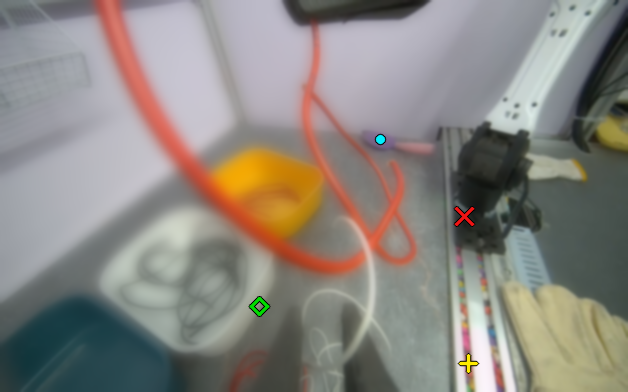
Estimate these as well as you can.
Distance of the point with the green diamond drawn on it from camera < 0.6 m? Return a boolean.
true
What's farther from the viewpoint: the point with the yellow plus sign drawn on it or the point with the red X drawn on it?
the point with the red X drawn on it
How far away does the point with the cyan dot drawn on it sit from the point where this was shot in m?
approx. 0.628 m
